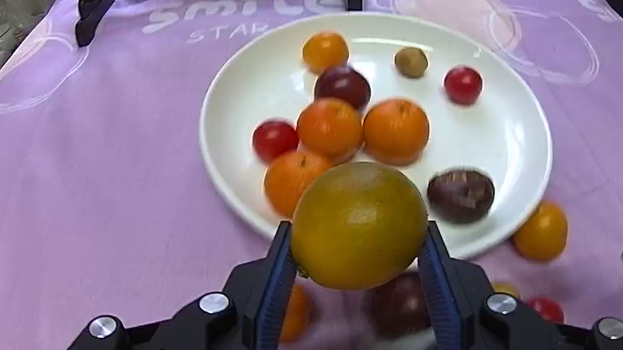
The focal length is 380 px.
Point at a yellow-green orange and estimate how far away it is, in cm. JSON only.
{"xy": [359, 225], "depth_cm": 9.8}
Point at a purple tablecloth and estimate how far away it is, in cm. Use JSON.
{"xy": [73, 178], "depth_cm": 23.6}
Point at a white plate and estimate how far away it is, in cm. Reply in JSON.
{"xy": [510, 116], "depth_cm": 29.5}
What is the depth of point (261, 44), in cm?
31.4
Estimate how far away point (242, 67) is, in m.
0.297
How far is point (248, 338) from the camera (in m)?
0.071
